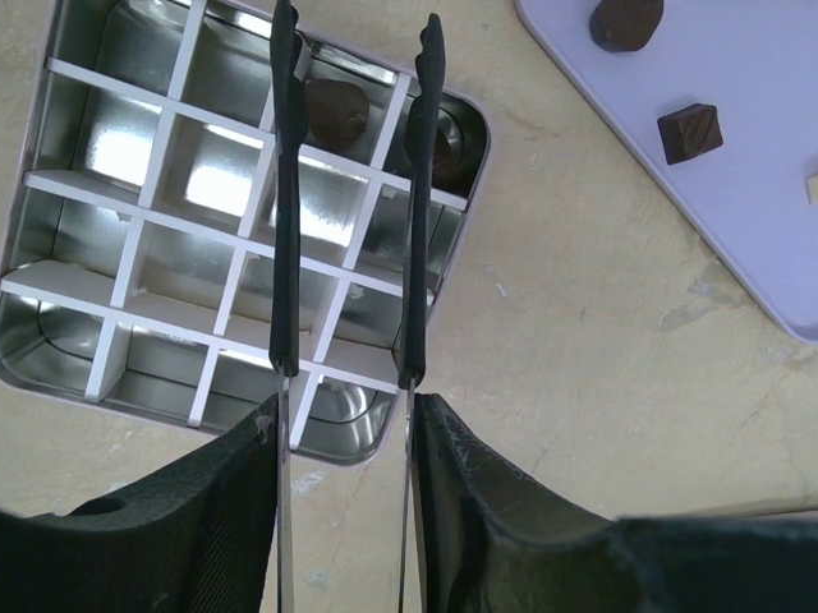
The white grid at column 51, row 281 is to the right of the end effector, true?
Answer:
No.
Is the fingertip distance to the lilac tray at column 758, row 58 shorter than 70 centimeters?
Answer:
Yes.
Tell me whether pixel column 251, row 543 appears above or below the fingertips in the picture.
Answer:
Below.
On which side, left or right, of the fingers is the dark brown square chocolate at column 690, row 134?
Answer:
Right.
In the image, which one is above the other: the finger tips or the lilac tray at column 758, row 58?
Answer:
The lilac tray at column 758, row 58.
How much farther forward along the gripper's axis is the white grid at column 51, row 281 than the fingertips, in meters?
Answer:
0.09 meters.
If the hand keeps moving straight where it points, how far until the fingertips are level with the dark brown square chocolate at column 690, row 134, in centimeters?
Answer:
18 centimeters.
